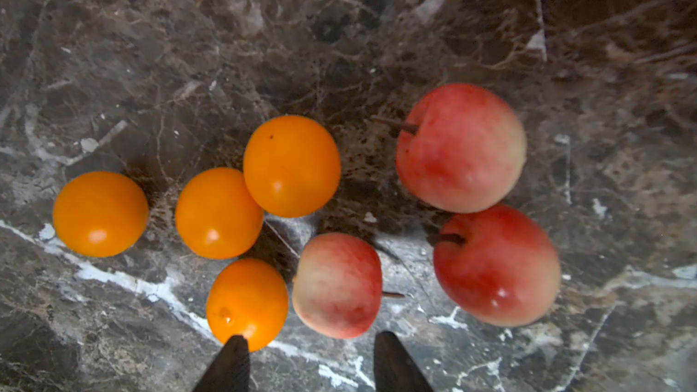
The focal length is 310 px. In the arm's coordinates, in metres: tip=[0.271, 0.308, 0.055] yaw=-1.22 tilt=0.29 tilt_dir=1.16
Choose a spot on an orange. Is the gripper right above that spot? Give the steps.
Orange: at (247, 305)
Going straight down, the gripper lands at: (319, 327)
Gap right in the image ≈ -0.029 m
Gap up in the image ≈ 0.000 m
Image right, in the arm's axes = (cos(yaw), sin(yaw)) = (cos(-1.22), sin(-1.22)) = (0.344, -0.939)
Image up, in the arm's axes = (-sin(yaw), cos(yaw)) = (0.939, 0.344)
Move = gap right × image right + gap up × image up = -0.029 × (0.344, -0.939) + 0.000 × (0.939, 0.344) = (-0.010, 0.027) m
New position = tip + move = (0.271, 0.308) + (-0.010, 0.027) = (0.261, 0.335) m
Distance to move = √((-0.010)² + 0.027²) = 0.029 m
Lined up (within 0.02 m)? 0.029 ≥ 0.02, so no
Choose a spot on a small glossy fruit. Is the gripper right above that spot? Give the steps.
Small glossy fruit: at (219, 217)
Going straight down, the gripper lands at: (319, 327)
Gap right in the image ≈ -0.037 m
Gap up in the image ≈ 0.032 m
Image right, in the arm's axes = (cos(yaw), sin(yaw)) = (cos(-1.22), sin(-1.22)) = (0.344, -0.939)
Image up, in the arm's axes = (-sin(yaw), cos(yaw)) = (0.939, 0.344)
Move = gap right × image right + gap up × image up = -0.037 × (0.344, -0.939) + 0.032 × (0.939, 0.344) = (0.017, 0.046) m
New position = tip + move = (0.271, 0.308) + (0.017, 0.046) = (0.288, 0.354) m
Distance to move = √(0.017² + 0.046²) = 0.049 m
Lined up (within 0.02 m)? 0.049 ≥ 0.02, so no
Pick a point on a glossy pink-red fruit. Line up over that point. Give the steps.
Glossy pink-red fruit: at (498, 274)
Going straight down, the gripper lands at: (319, 327)
Gap right in the image ≈ 0.052 m
Gap up in the image ≈ 0.025 m
Image right, in the arm's axes = (cos(yaw), sin(yaw)) = (cos(-1.22), sin(-1.22)) = (0.344, -0.939)
Image up, in the arm's axes = (-sin(yaw), cos(yaw)) = (0.939, 0.344)
Move = gap right × image right + gap up × image up = 0.052 × (0.344, -0.939) + 0.025 × (0.939, 0.344) = (0.041, -0.040) m
New position = tip + move = (0.271, 0.308) + (0.041, -0.040) = (0.312, 0.268) m
Distance to move = √(0.041² + (-0.040)²) = 0.057 m
Lined up already (within 0.02 m)? 0.057 ≥ 0.02, so no
